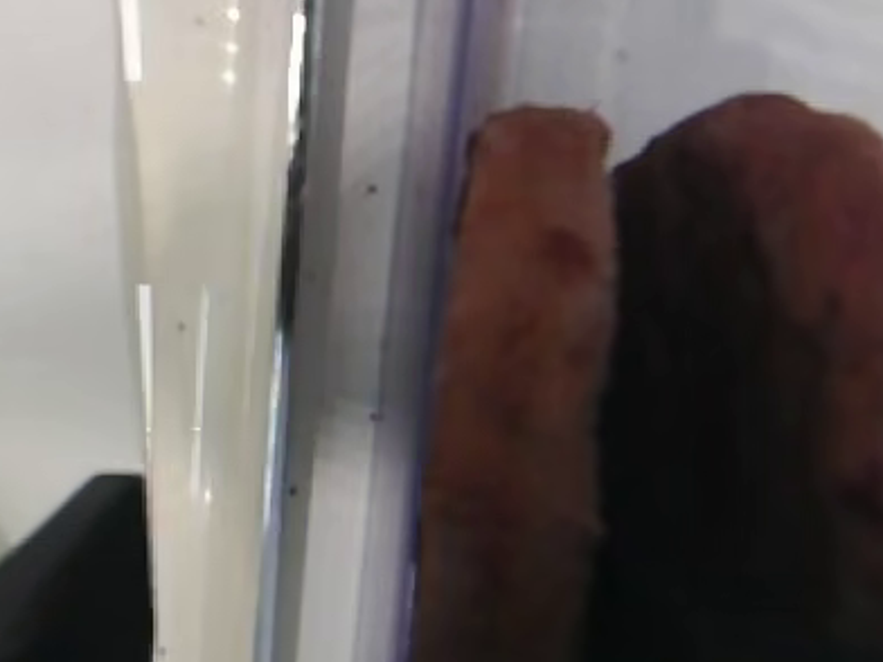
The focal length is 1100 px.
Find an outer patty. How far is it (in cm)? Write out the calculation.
Pixel: (512, 489)
Endpoints: (423, 492), (597, 513)
Apparent size = √((597 − 423)² + (513 − 492)²) = 175 px
Physical size ≈ 1.6 cm
Depth = focal length × physical size / apparent size = 1100 × 1.6 / 175 = 10.1 cm
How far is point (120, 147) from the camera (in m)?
0.168
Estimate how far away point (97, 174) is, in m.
0.169
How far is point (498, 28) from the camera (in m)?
0.171
